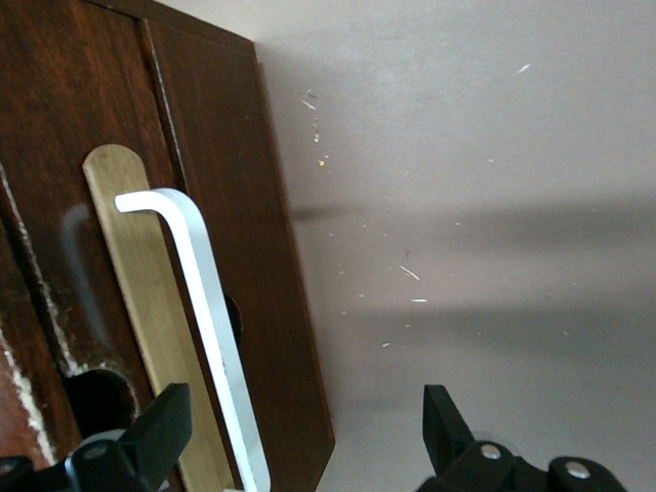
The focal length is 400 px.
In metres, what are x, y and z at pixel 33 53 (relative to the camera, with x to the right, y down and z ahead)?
(-0.105, -0.069, 0.139)

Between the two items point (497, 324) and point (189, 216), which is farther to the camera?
point (497, 324)

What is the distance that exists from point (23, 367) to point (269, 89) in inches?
9.15

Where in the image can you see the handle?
(210, 309)

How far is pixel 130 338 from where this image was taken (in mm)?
164

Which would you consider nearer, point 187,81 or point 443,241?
point 187,81

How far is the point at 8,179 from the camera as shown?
0.419 ft

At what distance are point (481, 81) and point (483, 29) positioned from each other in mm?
29

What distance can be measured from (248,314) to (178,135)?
112 mm

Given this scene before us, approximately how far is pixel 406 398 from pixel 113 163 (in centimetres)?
27.3

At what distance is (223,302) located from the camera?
0.174m

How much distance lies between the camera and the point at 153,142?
187 mm

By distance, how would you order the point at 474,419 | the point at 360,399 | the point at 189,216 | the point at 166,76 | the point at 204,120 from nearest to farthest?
the point at 189,216
the point at 166,76
the point at 204,120
the point at 474,419
the point at 360,399

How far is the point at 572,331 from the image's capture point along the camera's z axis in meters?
0.268

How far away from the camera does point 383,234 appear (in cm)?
29.4

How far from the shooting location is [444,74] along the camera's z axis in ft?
0.824

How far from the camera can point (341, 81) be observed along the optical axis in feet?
0.898

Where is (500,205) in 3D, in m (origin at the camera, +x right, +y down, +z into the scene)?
(0.112, -0.030, 0.262)
